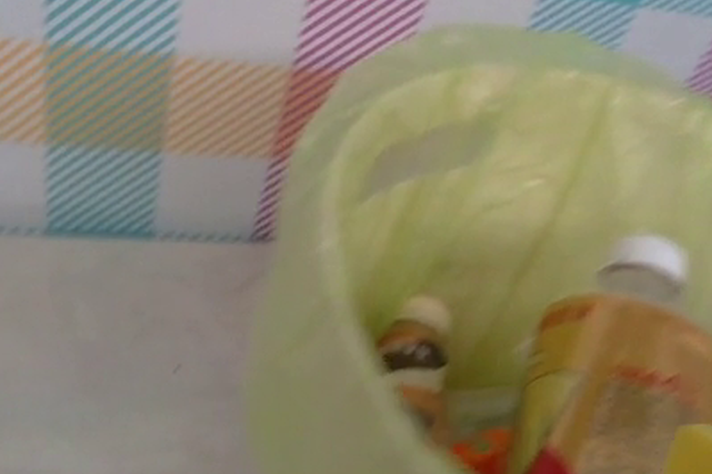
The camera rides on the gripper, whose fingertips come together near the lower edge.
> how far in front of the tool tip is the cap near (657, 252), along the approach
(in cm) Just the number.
16.8
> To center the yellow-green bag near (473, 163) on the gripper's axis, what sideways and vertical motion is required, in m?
right by 0.077, down by 0.056
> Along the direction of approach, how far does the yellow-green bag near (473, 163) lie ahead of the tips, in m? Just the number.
0.234
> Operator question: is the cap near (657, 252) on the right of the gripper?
Yep.
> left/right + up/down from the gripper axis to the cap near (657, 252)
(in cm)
right by 13.7, down by 6.6
